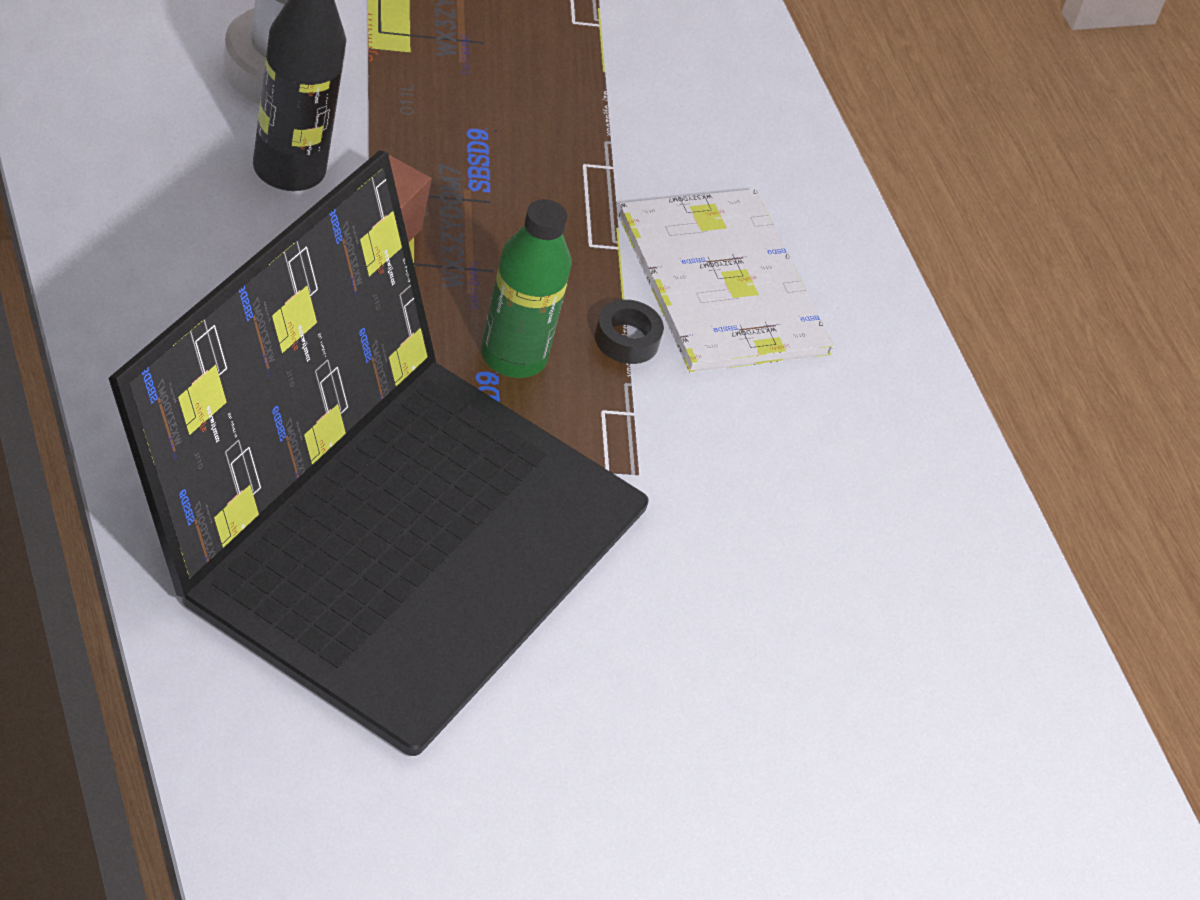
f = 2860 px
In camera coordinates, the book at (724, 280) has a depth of 2.31 metres.
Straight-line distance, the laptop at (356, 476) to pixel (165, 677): 0.22 metres.
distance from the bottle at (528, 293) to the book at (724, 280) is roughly 0.23 metres
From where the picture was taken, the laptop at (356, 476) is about 2.10 metres away.
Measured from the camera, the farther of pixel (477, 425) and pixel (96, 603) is pixel (96, 603).
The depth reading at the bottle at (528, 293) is 2.14 metres.
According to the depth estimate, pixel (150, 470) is 1.94 metres from the camera.
